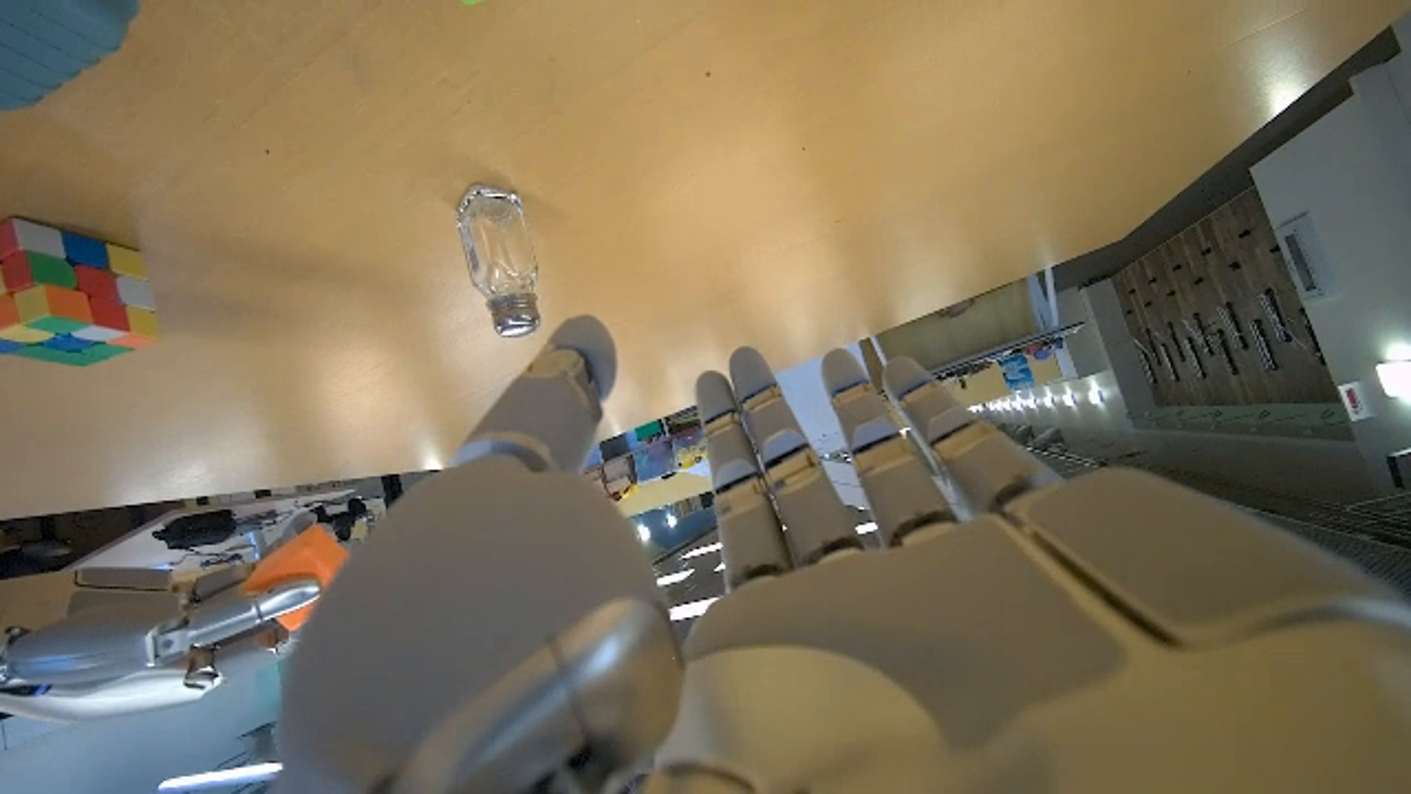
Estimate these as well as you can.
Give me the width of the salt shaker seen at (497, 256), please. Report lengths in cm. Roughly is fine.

5 centimetres

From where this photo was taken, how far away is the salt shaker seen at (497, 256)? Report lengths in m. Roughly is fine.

0.36 metres

